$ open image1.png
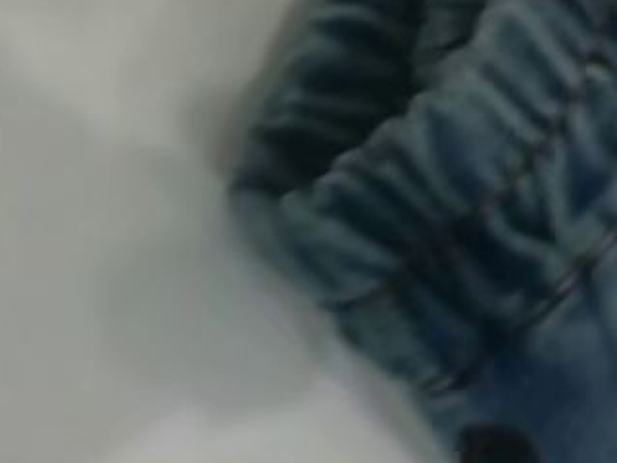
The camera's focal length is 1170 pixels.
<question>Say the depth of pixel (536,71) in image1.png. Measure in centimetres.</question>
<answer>17.9 cm</answer>
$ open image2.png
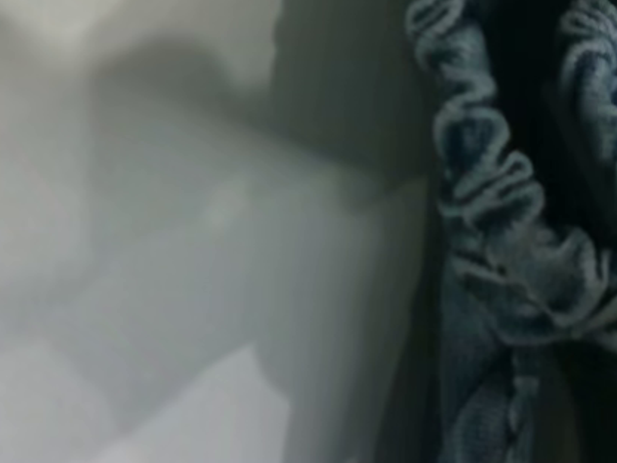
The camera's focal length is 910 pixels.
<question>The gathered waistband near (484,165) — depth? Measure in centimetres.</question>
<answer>12.6 cm</answer>
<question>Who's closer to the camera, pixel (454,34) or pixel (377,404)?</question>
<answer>Pixel (454,34)</answer>
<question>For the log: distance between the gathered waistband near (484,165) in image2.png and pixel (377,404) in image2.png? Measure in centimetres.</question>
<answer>5.6 cm</answer>
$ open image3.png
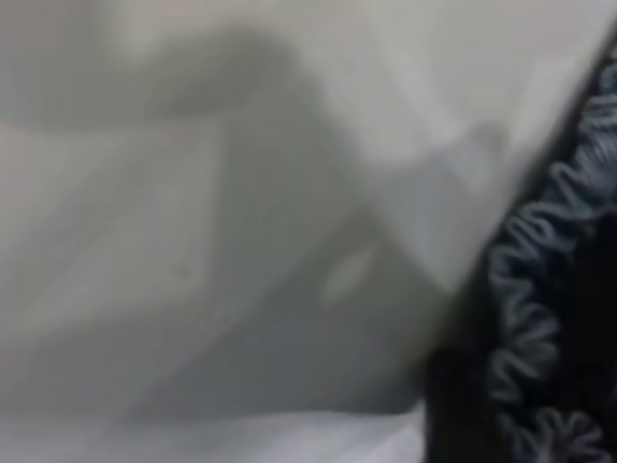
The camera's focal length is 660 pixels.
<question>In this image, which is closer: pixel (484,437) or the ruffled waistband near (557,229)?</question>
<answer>Pixel (484,437)</answer>
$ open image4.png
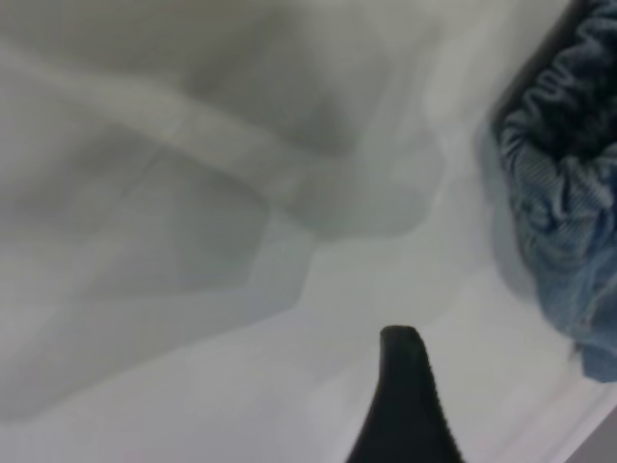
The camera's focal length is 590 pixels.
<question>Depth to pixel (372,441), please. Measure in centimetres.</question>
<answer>8.4 cm</answer>
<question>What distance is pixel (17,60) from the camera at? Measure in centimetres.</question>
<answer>7.1 cm</answer>
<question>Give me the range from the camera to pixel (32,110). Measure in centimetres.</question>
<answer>7.5 cm</answer>
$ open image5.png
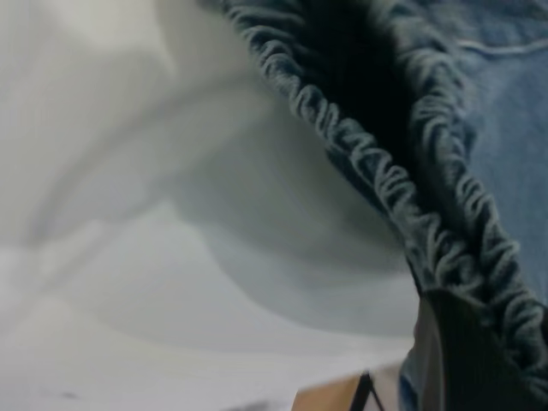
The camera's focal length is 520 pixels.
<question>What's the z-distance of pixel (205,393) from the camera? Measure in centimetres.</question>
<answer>24.1 cm</answer>
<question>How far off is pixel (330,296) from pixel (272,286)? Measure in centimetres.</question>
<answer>4.1 cm</answer>
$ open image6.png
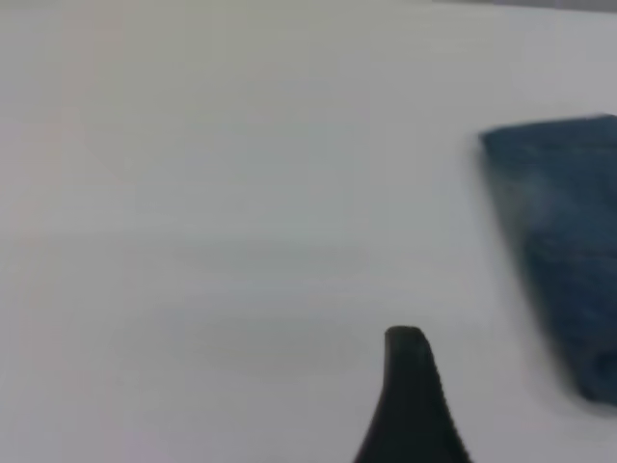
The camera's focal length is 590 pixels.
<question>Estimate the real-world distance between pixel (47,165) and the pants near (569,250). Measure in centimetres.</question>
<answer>43.7 cm</answer>
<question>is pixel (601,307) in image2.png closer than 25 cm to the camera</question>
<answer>Yes</answer>
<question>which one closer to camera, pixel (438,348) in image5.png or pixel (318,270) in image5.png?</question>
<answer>Pixel (438,348) in image5.png</answer>
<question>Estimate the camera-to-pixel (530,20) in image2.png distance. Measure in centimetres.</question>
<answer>13.7 cm</answer>
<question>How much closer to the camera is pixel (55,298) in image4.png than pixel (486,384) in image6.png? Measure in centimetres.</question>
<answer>32.6 cm</answer>
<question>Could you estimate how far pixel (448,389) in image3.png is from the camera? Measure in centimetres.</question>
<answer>10.7 cm</answer>
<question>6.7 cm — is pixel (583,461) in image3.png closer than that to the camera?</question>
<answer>No</answer>
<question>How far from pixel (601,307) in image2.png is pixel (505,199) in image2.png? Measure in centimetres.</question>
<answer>1.9 cm</answer>
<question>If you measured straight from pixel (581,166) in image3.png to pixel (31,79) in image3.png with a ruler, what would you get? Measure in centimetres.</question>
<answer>9.7 cm</answer>
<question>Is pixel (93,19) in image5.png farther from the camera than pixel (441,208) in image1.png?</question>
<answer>No</answer>
